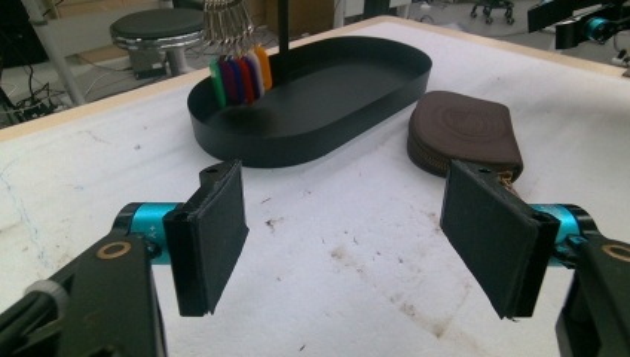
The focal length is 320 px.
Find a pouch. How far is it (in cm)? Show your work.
Position in the image: (465, 134)
Edge pixels: (409, 131), (514, 139)
Size in pixels = √((514 - 409)² + (139 - 131)²) = 105 px
Physical size ≈ 8.3 cm
Distance from the camera = focal length × physical size / size in pixels = 320 × 8.3 / 105 = 25.3 cm
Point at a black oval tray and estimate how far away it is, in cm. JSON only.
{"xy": [312, 146], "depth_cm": 26.5}
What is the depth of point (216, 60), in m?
0.279
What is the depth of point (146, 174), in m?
0.258
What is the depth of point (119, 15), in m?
1.503
